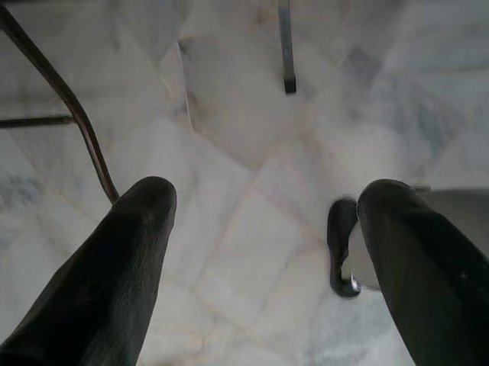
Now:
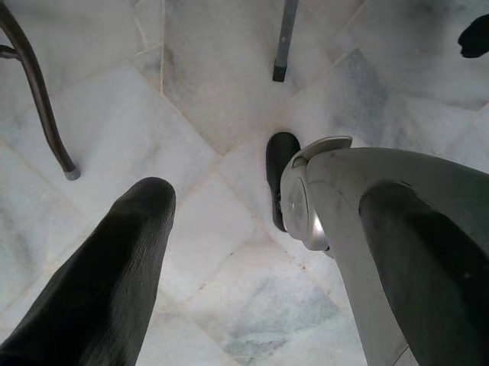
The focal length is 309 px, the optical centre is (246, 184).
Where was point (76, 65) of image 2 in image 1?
[118, 125]
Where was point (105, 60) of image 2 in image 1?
[141, 115]
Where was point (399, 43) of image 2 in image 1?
[393, 32]
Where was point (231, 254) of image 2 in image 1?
[286, 265]
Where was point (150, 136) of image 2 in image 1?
[188, 169]
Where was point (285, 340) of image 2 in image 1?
[365, 350]
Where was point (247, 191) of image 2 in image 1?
[286, 199]
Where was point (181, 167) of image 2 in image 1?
[221, 190]
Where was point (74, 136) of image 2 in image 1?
[124, 184]
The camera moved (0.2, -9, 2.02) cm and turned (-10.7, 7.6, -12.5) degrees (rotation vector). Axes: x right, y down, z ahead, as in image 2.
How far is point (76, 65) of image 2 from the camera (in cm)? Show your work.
In image 1: (118, 125)
Lens distortion: small
Without the rotation = (118, 125) rotated by (10.7, -7.6, 12.5) degrees = (82, 21)
Disparity in y = 21 - 65 = -44 px
Pixels from centre = 21 - 184 = -163 px
Depth = (focal length * move down - pixels from centre * move ahead) / disparity = (309 * (-9) - (-163) * 2.02) / (-44) = (-2781 - (-329.26)) / (-44) = -2451.74 / (-44) = 55.7 cm
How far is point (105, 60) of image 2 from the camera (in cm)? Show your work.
In image 1: (141, 115)
Lens distortion: small
Without the rotation = (141, 115) rotated by (10.7, -7.6, 12.5) degrees = (110, 16)
Disparity in y = 16 - 60 = -44 px
Pixels from centre = 16 - 184 = -168 px
Depth = (focal length * move down - pixels from centre * move ahead) / disparity = (309 * (-9) - (-168) * 2.02) / (-44) = (-2781 - (-339.36)) / (-44) = -2441.64 / (-44) = 55.5 cm
